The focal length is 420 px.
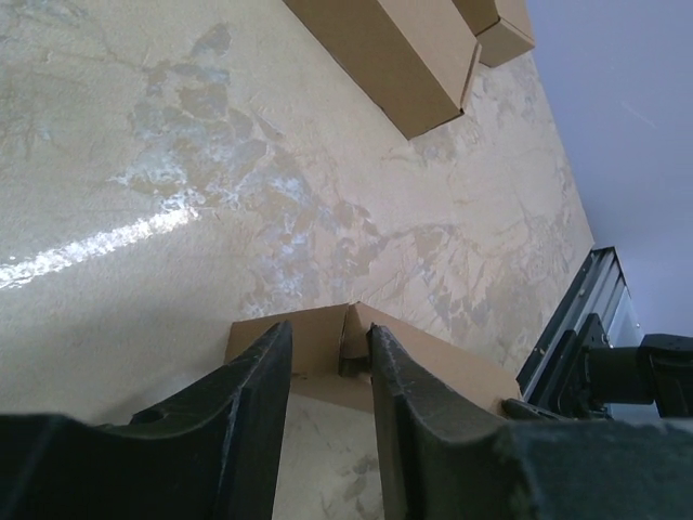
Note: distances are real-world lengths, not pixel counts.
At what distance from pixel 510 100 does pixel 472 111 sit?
0.386 feet

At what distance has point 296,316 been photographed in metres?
0.170

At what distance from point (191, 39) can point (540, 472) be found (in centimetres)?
25.2

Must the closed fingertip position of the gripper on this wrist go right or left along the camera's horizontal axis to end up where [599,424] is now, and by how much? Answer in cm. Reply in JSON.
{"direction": "right", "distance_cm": 2.8}

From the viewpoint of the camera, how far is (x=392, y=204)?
12.40 inches

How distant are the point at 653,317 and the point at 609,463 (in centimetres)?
83.2

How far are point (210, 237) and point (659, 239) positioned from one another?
2.309ft

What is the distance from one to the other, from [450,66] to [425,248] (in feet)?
0.452

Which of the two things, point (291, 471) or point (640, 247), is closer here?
point (291, 471)

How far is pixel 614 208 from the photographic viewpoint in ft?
2.189

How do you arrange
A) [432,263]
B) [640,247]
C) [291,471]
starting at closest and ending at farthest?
[291,471], [432,263], [640,247]

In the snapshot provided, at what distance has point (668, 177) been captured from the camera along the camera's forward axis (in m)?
0.609

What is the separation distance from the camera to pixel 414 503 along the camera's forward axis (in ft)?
0.203

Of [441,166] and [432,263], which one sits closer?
[432,263]

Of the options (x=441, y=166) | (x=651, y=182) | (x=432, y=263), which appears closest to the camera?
(x=432, y=263)

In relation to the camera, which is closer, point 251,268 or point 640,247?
point 251,268

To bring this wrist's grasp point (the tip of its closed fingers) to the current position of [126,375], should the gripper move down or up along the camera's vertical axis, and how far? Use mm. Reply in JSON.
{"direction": "down", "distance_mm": 21}

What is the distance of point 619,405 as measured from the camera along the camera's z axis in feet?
1.647

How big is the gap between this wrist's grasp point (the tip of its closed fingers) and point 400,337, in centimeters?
2.9

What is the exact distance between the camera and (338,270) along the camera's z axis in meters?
0.265

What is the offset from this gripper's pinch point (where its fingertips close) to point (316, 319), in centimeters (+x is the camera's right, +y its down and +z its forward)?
(-0.6, -0.3, 1.2)

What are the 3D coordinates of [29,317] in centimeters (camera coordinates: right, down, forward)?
(-11.8, 2.0, 15.3)

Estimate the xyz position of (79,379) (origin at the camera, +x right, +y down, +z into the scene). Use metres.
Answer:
(-0.105, 0.044, 0.160)

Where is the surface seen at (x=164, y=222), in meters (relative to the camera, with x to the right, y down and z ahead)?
(-0.087, -0.019, 0.193)

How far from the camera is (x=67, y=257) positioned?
0.164 m

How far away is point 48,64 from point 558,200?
1.876ft

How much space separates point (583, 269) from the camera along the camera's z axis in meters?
0.606
